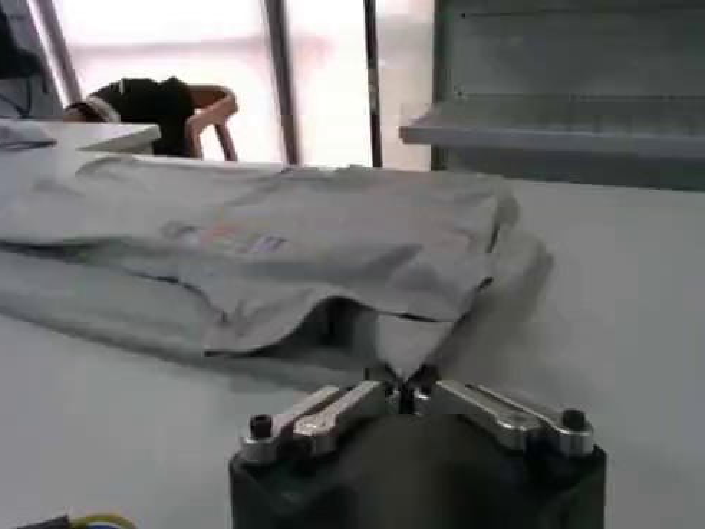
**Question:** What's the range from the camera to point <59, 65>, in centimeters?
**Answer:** 231.1 cm

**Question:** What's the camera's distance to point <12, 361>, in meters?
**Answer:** 0.281 m

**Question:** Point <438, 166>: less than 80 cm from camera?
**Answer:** nope

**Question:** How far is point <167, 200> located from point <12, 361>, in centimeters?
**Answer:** 25.5 cm

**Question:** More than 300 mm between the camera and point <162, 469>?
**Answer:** nope

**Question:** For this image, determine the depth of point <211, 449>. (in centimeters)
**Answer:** 20.8 cm

